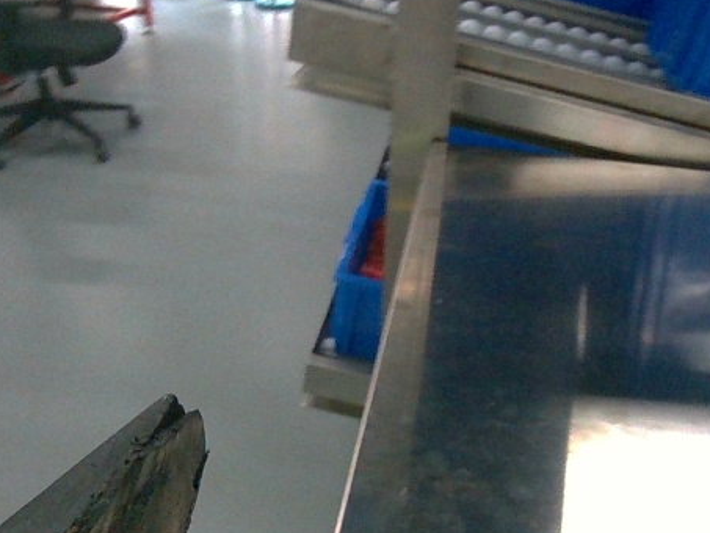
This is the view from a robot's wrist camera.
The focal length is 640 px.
Question: Compare the depth of point (555, 54) and point (461, 104); which is closer to the camera?
Answer: point (461, 104)

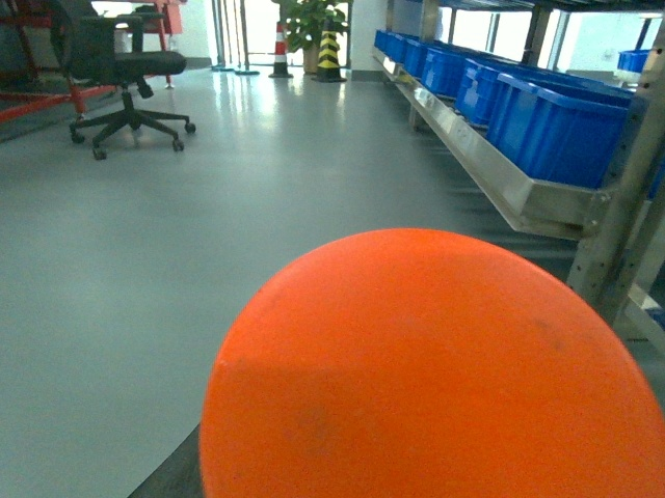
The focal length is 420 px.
Question: Compare the depth of point (327, 275) and point (489, 175); which is closer to the camera?
Answer: point (327, 275)

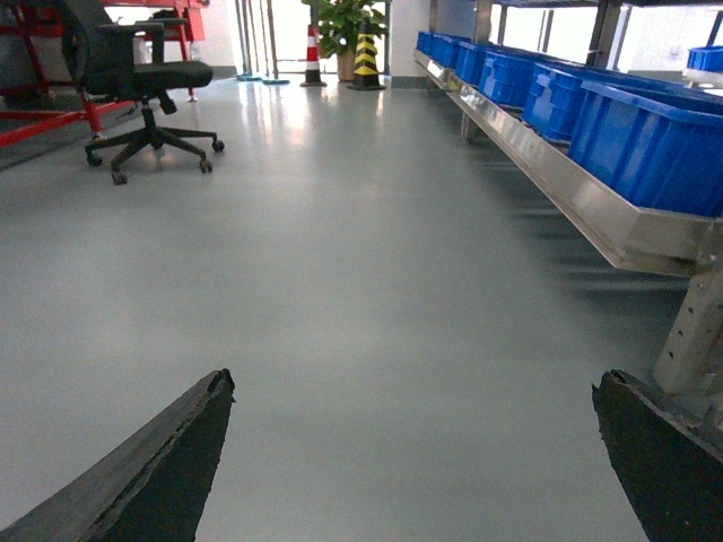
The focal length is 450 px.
Question: Compare the depth of point (566, 164) and point (641, 442); which is closer to the camera?
Answer: point (641, 442)

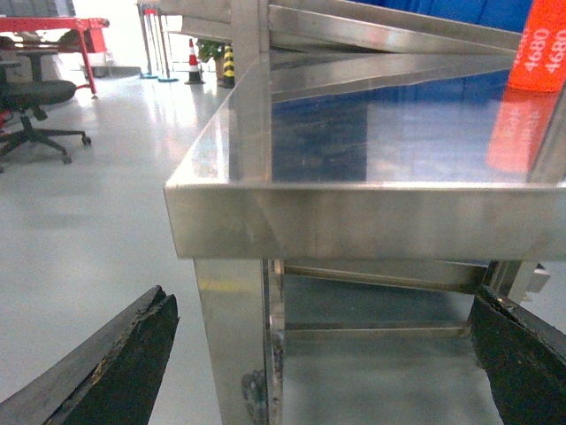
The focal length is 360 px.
Question: Compare the depth of point (510, 354) and point (449, 54); which is closer to the camera?
Answer: point (510, 354)

